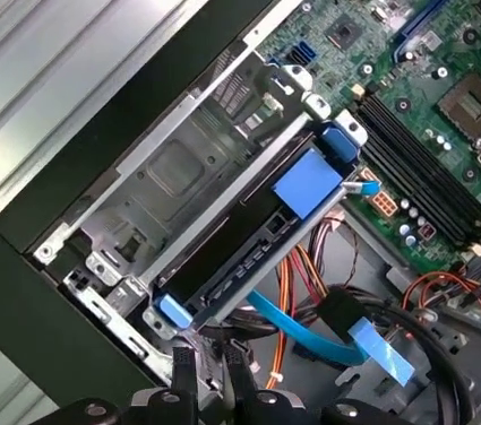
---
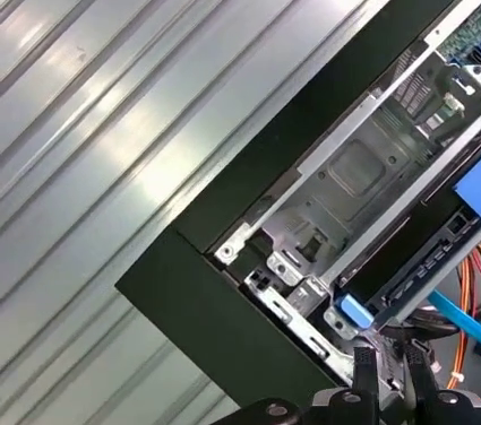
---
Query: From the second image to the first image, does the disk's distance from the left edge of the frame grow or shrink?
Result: Shrink.
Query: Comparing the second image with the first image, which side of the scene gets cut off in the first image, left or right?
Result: Left.
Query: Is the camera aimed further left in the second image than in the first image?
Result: Yes.
